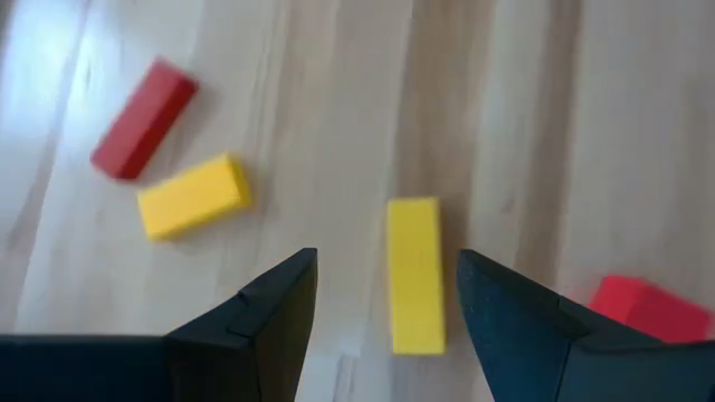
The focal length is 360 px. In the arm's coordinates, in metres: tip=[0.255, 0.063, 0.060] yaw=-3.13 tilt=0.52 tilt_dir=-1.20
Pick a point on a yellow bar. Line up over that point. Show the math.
Yellow bar: at (415, 274)
Going straight down, the gripper lands at: (408, 262)
Gap right in the image ~ 0.003 m
Gap up in the image ~ -0.005 m
Image right, in the arm's axes = (cos(yaw), sin(yaw)) = (cos(-3.13), sin(-3.13)) = (-1.000, -0.012)
Image up, in the arm's axes = (-sin(yaw), cos(yaw)) = (0.012, -1.000)
Move = gap right * image right + gap up * image up = 0.003 * (-1.000, -0.012) + (-0.005) * (0.012, -1.000) = (-0.003, 0.005) m
New position = tip + move = (0.255, 0.063) + (-0.003, 0.005) = (0.252, 0.068) m
Distance to move = sqrt((-0.003)**2 + 0.005**2) = 0.006 m
Lined up before moving (within 0.02 m)? 0.006 < 0.02, so yes
